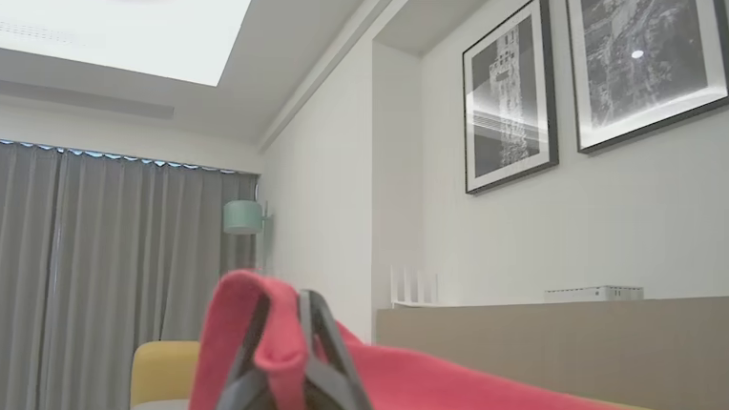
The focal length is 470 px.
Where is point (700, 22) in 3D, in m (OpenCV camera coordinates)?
(0.762, -0.412, 1.220)

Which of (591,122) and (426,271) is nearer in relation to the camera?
(591,122)

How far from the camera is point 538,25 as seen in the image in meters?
1.688

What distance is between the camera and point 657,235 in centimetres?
122.4

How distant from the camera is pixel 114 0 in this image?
2.293 m

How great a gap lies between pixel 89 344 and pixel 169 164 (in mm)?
1491

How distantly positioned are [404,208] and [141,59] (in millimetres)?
1726

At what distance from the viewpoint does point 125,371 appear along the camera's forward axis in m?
3.048

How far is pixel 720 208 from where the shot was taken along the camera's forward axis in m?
1.122

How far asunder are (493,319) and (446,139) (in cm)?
91.8

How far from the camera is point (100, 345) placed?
9.888 feet

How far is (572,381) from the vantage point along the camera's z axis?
3.622ft

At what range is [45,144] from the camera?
3.100m

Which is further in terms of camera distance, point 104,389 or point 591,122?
point 104,389

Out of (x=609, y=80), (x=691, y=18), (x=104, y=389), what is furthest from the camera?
(x=104, y=389)

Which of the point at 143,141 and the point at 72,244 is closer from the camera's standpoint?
the point at 72,244

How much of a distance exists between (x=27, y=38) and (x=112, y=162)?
1.121 m

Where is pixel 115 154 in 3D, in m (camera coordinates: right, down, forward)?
(-1.856, -0.390, 3.334)

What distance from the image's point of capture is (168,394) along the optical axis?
8.073 feet

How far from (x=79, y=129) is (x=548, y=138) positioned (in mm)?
3149

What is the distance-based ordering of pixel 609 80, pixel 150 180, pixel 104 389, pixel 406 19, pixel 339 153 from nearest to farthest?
pixel 609 80
pixel 406 19
pixel 339 153
pixel 104 389
pixel 150 180

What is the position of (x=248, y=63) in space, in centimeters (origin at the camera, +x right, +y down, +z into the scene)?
(-67.4, -81.9, 276.0)

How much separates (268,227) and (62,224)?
1501 millimetres
